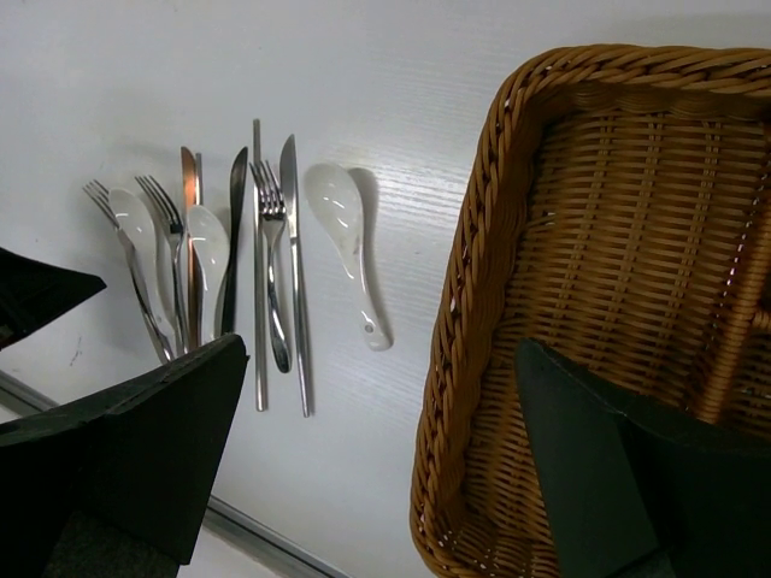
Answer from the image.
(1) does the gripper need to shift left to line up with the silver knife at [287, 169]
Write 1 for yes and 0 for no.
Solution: 1
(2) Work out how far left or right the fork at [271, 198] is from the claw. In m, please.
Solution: left 0.091 metres
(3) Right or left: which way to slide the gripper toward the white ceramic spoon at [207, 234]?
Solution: left
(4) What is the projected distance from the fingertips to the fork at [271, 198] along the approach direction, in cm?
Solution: 20.4 centimetres
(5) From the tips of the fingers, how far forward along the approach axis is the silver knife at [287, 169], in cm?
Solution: 21.4 centimetres
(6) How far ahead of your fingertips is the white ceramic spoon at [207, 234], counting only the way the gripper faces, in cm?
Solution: 19.2 centimetres
